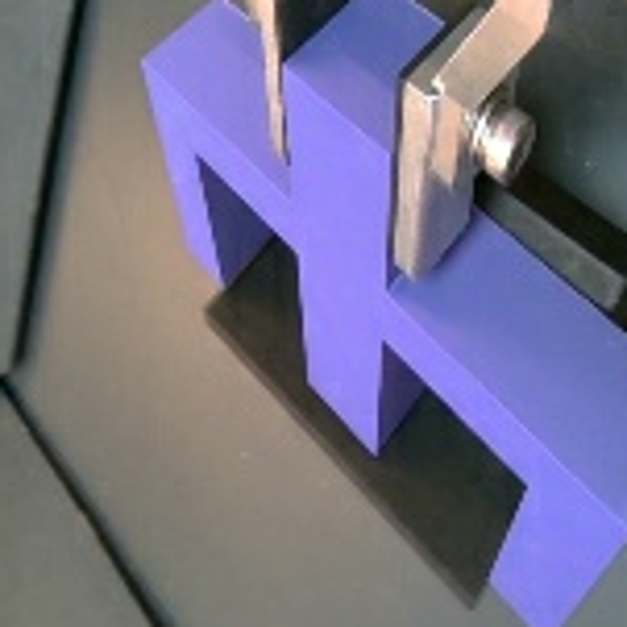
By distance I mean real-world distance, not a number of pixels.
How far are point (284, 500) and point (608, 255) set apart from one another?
163mm

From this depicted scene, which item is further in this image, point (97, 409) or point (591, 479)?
point (97, 409)

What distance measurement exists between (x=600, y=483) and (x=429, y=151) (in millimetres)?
61

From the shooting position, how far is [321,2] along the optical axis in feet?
0.458

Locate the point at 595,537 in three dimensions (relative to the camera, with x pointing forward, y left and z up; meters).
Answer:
(0.134, -0.059, -0.035)

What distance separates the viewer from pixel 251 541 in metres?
0.287

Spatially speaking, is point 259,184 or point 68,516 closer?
point 259,184

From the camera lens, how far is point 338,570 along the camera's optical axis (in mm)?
260

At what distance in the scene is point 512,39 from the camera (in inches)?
4.20

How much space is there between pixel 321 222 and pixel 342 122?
0.030m

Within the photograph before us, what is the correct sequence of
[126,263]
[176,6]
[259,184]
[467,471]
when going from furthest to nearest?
[126,263], [176,6], [467,471], [259,184]

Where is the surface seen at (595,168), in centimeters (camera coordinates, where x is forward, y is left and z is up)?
(18.8, -8.3, 3.2)

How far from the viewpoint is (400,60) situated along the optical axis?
0.136 meters

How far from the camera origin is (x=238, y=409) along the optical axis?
28.4cm

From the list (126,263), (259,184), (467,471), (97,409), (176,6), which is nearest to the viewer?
(259,184)

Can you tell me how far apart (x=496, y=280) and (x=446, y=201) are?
27mm

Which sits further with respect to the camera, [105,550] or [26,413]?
[26,413]

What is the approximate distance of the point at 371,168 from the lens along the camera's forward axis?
0.132 metres

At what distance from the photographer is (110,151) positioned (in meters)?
0.318

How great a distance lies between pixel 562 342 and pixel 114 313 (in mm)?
244

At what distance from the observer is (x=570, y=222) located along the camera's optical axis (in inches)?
6.34

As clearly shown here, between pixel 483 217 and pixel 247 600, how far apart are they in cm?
19.1

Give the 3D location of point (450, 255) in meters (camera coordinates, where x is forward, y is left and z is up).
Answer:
(0.153, -0.033, 0.010)
